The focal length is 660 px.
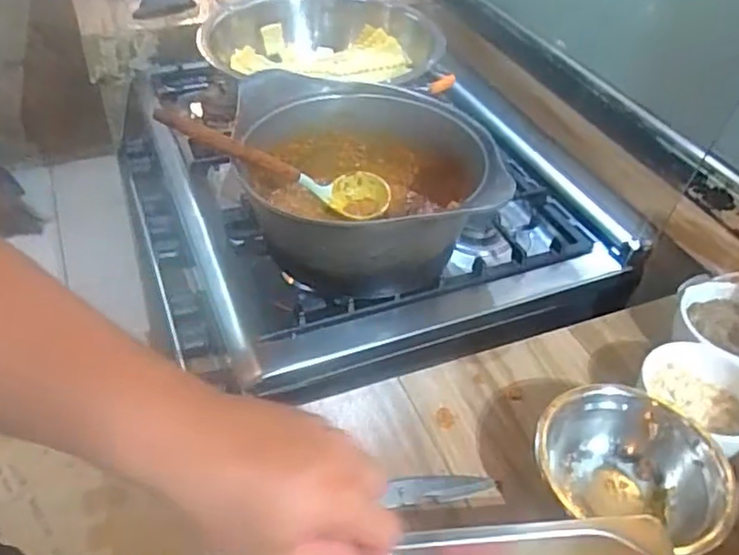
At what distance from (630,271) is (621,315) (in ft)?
0.456

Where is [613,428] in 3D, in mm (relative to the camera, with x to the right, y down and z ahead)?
(217, 134, 585)

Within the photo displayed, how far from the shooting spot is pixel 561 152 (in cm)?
102.8

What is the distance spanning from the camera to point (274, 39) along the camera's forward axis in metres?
1.153

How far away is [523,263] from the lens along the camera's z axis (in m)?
0.852

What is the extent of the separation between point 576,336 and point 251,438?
43.8 centimetres

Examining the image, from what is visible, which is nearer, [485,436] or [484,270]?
[485,436]

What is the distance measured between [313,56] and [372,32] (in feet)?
0.371

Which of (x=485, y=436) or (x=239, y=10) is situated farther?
(x=239, y=10)

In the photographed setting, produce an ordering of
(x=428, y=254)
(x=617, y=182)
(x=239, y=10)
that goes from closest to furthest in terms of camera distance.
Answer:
1. (x=428, y=254)
2. (x=617, y=182)
3. (x=239, y=10)

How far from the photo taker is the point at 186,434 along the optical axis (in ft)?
1.163

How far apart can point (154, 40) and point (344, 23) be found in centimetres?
35.7

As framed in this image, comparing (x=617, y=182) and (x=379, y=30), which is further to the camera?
(x=379, y=30)

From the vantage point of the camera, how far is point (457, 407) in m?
0.618

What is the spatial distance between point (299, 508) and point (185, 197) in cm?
65.9

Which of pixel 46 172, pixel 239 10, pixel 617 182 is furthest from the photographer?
pixel 46 172

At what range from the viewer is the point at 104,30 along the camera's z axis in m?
1.216

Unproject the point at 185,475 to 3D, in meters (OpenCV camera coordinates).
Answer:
(-0.100, 0.107, 0.355)

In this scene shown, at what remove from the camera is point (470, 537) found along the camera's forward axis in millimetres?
463

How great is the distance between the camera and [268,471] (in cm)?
36.3

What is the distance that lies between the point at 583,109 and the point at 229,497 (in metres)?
0.895

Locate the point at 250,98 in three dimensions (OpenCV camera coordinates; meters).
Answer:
(-0.157, -0.235, 0.863)

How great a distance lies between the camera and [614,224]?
2.885 feet
